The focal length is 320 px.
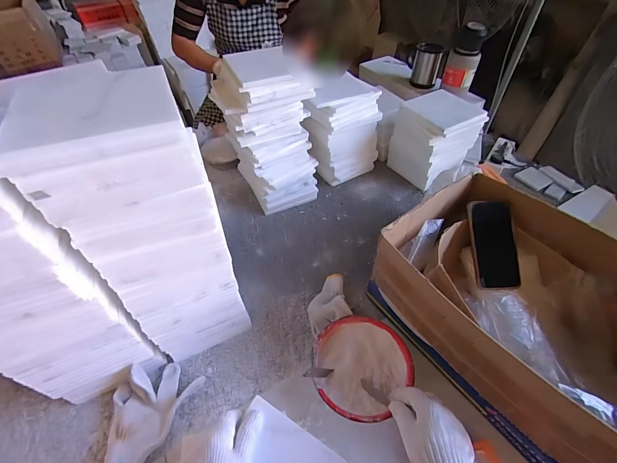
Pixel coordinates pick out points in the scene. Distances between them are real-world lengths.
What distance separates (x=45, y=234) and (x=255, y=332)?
1.299 feet

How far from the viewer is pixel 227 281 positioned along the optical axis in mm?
491

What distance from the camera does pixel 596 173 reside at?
0.89 meters

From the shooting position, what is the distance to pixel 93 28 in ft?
6.12

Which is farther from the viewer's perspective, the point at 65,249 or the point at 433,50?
the point at 433,50

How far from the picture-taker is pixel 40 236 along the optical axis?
0.31m

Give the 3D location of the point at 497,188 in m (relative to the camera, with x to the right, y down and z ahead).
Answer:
(0.356, -0.081, 0.595)

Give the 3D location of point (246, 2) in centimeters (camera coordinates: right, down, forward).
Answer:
(-19.8, -73.4, 101.0)

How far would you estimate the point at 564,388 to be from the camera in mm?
439

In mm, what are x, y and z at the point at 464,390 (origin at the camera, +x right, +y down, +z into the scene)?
(255, 261, 517)

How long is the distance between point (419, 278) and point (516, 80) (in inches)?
79.40

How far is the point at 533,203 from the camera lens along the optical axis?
0.57 metres

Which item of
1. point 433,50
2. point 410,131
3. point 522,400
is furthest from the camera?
point 433,50

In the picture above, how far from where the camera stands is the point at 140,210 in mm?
348

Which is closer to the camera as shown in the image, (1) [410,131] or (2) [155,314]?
(2) [155,314]

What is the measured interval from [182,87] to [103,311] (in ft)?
5.57

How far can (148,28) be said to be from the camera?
5.654 ft

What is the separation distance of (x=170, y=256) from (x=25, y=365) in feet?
0.79

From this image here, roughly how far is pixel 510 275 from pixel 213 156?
0.78m

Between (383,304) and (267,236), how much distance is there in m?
0.33

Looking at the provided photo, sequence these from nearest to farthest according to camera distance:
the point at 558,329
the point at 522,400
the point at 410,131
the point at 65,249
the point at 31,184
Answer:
the point at 31,184, the point at 65,249, the point at 522,400, the point at 558,329, the point at 410,131

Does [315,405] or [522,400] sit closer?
[522,400]

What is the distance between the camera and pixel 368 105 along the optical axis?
78.6cm
